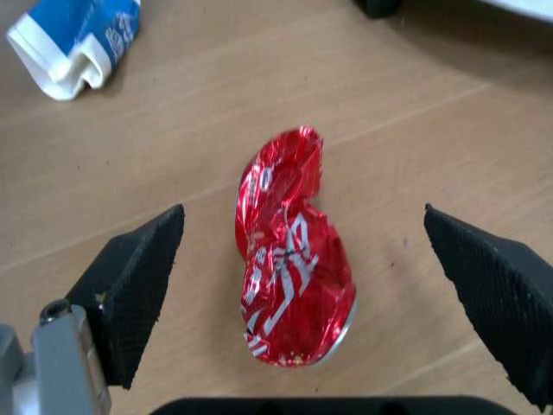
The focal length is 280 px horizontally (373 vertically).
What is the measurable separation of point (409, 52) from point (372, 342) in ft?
0.732

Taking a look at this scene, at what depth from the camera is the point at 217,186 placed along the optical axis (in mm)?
228

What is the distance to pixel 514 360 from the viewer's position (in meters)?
0.079

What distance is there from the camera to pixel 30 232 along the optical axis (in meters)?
0.224

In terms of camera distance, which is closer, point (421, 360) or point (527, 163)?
point (421, 360)

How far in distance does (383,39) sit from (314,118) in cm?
11.3

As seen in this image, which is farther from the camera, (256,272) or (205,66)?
(205,66)

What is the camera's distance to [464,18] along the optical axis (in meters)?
0.293

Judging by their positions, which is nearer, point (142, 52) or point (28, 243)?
point (28, 243)

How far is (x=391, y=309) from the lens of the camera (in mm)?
177

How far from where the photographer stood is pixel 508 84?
9.81 inches

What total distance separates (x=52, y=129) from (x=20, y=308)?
141mm

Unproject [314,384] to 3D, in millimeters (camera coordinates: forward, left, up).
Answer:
(163, -25, -78)

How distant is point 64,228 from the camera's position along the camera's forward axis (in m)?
0.223

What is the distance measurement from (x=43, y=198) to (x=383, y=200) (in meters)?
0.283

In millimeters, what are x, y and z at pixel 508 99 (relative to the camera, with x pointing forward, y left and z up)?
(242, -208, 72)

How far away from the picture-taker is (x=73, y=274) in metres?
0.205

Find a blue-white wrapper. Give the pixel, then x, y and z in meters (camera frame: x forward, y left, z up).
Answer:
(77, 41), at (0.269, 0.192, 0.123)
